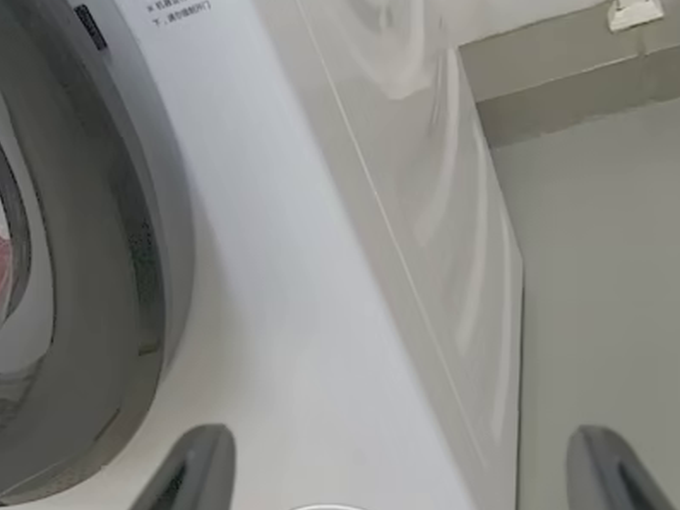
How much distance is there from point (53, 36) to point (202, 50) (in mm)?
67

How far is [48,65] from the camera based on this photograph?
1.198ft

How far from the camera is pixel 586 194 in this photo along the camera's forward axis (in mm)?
1056

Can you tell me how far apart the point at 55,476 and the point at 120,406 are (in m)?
0.094

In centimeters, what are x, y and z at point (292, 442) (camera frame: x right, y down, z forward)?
(-3.3, 12.1, 53.6)

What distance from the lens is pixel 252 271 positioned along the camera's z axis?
1.528 ft

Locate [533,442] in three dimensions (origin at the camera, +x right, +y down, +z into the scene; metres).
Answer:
(0.170, 0.166, 0.727)

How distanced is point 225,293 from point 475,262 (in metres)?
0.298

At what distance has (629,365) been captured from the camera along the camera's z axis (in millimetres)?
765

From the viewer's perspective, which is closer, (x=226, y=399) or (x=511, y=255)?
(x=226, y=399)

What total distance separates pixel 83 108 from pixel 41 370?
17.5 cm

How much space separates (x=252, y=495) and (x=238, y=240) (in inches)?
8.11

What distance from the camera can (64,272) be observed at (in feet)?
1.415

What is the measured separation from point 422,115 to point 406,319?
0.208 meters

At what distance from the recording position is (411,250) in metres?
0.533

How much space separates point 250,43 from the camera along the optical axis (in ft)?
1.307

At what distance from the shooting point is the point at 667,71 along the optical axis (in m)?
1.162

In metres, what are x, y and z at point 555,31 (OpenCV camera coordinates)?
(0.332, -0.341, 1.356)

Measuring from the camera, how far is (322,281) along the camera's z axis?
46.2cm
